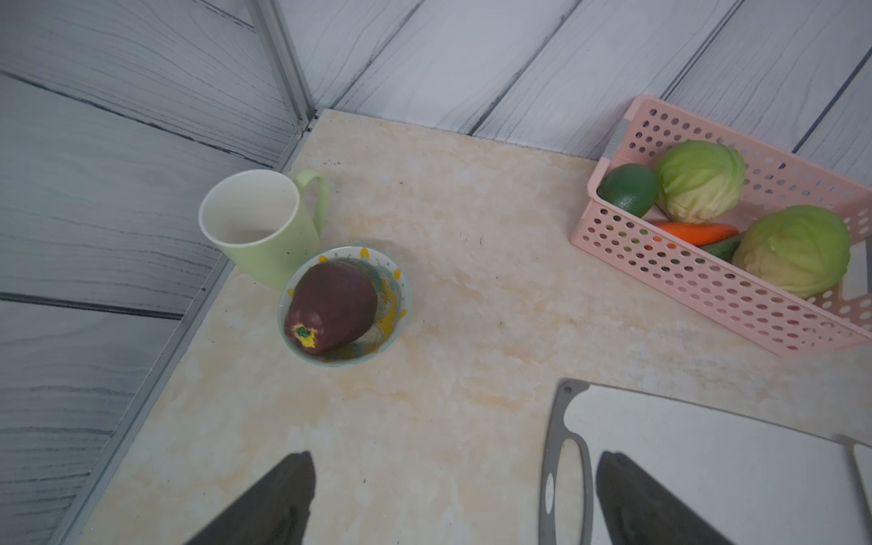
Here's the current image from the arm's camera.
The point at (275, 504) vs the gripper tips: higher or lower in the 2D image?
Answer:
Lower
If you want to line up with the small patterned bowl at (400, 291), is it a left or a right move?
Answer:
Left
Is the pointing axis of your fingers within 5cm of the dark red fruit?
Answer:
No
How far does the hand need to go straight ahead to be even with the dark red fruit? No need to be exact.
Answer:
16cm
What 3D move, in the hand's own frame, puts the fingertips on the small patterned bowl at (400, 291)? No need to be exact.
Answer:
Left 4cm / down 6cm / forward 20cm
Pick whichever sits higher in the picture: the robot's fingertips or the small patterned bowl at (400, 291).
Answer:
The small patterned bowl at (400, 291)
